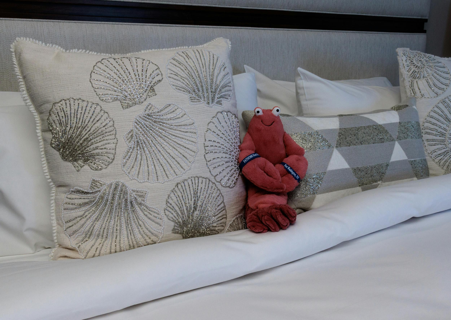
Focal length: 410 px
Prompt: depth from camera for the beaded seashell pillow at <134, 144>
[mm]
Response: 890 millimeters.

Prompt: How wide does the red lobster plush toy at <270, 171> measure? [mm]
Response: 155 millimeters.

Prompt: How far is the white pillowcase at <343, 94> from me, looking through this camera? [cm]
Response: 131.0 centimeters.

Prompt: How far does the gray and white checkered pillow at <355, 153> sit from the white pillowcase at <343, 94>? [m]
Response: 0.290 meters.

